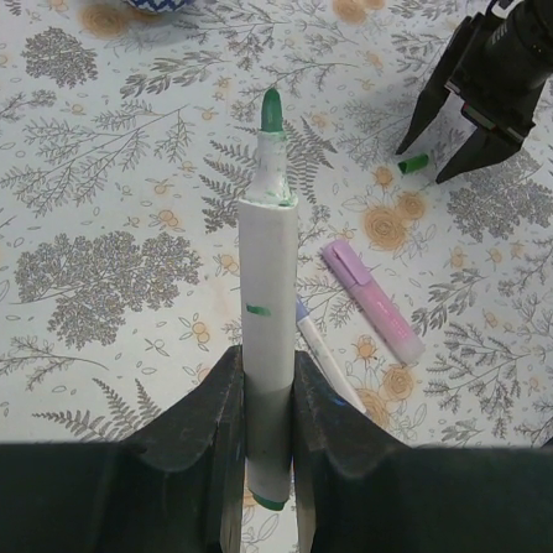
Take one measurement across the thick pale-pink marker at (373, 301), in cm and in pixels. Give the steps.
Actual size ≈ 11.8 cm
Edges: (330, 244), (416, 359)
Apparent size = √((416 - 330)² + (359 - 244)²) = 144 px
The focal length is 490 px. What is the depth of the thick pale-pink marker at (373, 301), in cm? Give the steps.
Depth = focal length × actual size / apparent size = 490 × 11.8 / 144 = 40.2 cm
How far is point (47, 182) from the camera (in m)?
0.37
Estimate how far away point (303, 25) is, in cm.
49.9
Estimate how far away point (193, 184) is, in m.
0.40
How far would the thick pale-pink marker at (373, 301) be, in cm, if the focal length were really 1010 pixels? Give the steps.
Depth = focal length × actual size / apparent size = 1010 × 11.8 / 144 = 82.8 cm
